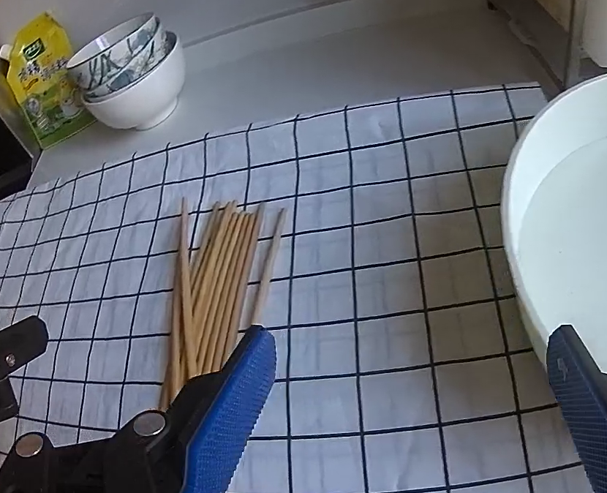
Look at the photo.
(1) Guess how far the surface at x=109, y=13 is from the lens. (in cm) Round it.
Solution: Around 49 cm.
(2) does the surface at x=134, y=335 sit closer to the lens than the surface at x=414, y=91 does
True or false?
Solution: true
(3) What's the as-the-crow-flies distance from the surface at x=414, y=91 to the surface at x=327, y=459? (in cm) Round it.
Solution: Estimated: 34 cm.
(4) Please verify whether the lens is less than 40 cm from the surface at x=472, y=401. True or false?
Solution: true
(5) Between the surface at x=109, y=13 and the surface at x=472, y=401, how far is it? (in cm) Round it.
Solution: About 58 cm apart.
